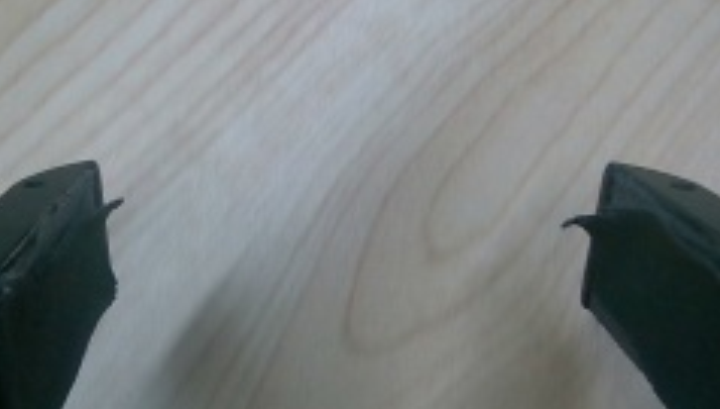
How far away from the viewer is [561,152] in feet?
0.422

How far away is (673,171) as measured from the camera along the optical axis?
128 millimetres

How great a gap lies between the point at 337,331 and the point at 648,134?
0.229 ft

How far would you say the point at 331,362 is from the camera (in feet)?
0.378

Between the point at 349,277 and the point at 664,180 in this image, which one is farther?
the point at 349,277

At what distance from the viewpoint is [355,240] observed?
123 millimetres

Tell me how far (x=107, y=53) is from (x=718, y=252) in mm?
120

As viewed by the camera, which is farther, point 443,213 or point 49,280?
point 443,213

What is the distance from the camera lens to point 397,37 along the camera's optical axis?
13.9 centimetres

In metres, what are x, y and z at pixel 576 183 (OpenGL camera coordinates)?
(0.040, 0.004, -0.127)

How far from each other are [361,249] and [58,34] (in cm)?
8.4

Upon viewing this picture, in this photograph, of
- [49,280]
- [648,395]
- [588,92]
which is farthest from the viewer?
[588,92]

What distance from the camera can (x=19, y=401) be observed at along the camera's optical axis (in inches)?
2.72

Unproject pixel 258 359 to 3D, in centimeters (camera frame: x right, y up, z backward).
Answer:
(-1.8, -2.7, -11.5)

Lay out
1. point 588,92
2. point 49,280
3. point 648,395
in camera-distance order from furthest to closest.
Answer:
1. point 588,92
2. point 648,395
3. point 49,280

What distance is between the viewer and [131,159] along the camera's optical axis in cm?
13.0

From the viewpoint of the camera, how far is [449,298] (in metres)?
0.119

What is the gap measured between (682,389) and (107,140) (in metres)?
0.109

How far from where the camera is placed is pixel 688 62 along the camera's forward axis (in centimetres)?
13.5

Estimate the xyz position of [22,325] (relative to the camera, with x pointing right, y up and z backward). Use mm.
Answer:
(-38, -14, -71)

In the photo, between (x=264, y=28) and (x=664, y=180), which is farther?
(x=264, y=28)

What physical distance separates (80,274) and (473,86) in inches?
3.28
